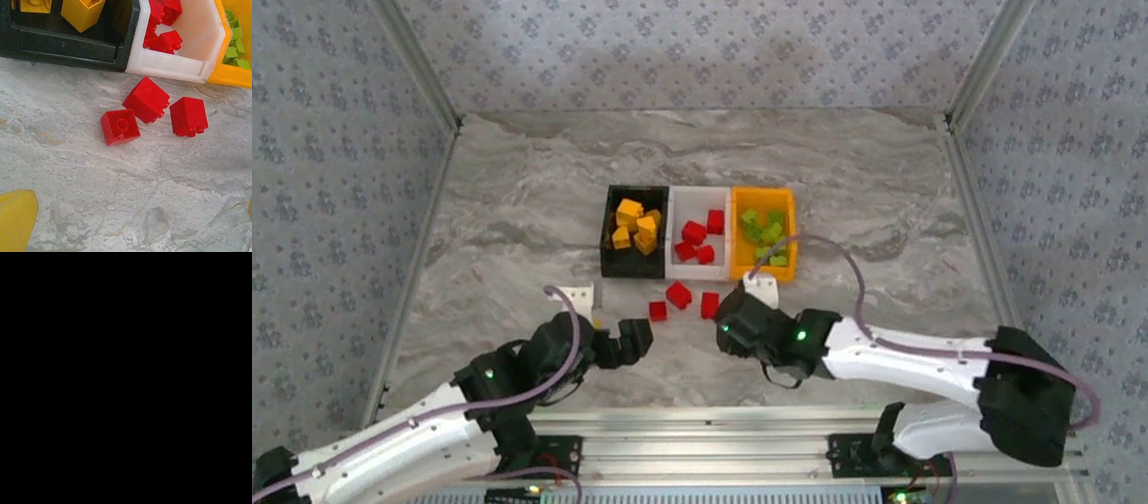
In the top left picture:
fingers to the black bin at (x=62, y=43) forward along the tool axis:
14.1 cm
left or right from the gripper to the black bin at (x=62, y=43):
left
